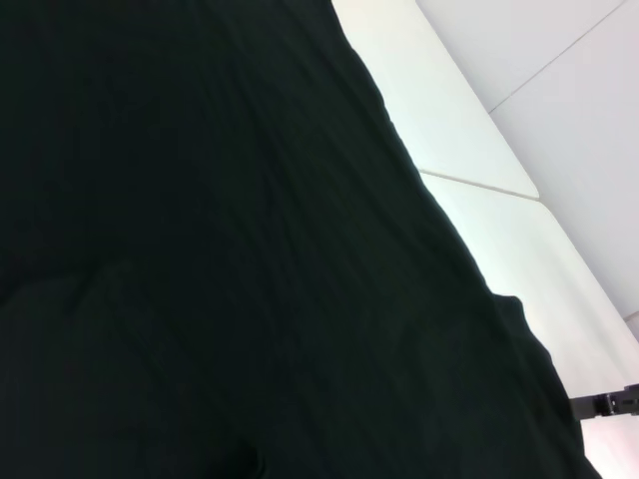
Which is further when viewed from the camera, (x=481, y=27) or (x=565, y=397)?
(x=481, y=27)

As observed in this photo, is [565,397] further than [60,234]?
Yes

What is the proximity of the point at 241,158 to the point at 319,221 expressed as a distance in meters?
0.07

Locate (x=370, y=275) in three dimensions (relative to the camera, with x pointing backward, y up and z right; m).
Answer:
(-0.444, -0.024, 0.042)

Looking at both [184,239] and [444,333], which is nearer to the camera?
[184,239]

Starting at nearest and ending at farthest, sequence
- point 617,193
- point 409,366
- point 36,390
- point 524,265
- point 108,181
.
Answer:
point 36,390
point 108,181
point 409,366
point 524,265
point 617,193

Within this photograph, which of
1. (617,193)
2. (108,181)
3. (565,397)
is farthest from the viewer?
(617,193)

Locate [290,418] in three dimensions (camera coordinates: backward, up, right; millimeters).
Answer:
(-313, -91, -12)

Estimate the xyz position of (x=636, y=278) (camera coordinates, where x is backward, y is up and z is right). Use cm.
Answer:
(-82.4, -4.9, 43.4)

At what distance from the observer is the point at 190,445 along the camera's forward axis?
265 mm

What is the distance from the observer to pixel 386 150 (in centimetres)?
59.1

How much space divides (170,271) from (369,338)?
0.487ft

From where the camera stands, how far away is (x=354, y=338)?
389 mm

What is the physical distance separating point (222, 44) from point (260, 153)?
114 millimetres

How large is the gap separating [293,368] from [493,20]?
2.646 ft

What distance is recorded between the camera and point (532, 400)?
493mm

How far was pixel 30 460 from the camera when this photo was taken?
0.712 ft

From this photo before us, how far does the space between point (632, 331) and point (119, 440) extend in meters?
0.76

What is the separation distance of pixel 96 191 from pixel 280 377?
136 millimetres

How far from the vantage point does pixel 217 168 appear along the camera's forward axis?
0.39 m

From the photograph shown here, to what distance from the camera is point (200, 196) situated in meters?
0.37

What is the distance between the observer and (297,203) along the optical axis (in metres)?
0.43

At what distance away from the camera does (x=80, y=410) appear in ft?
0.79
